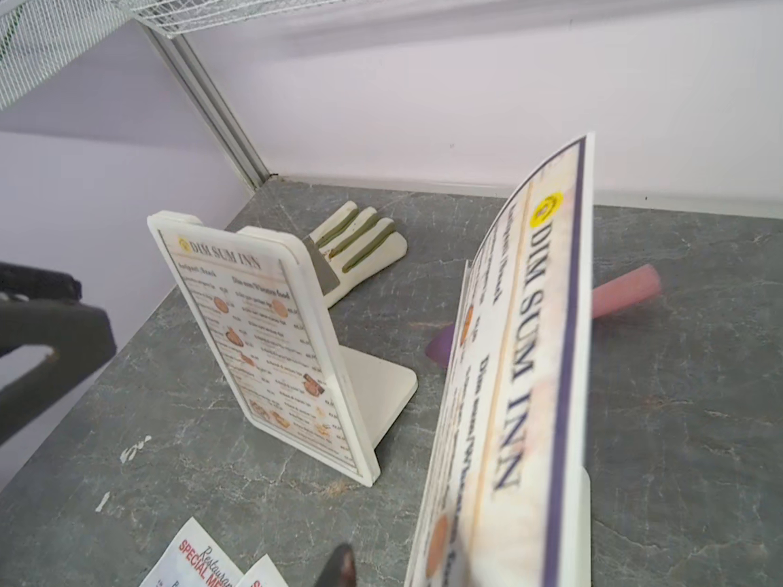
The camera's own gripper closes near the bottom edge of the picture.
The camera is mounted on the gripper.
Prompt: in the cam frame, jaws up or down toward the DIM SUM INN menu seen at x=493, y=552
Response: Up.

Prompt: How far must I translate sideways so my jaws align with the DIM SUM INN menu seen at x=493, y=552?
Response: Right by 1.4 centimeters.

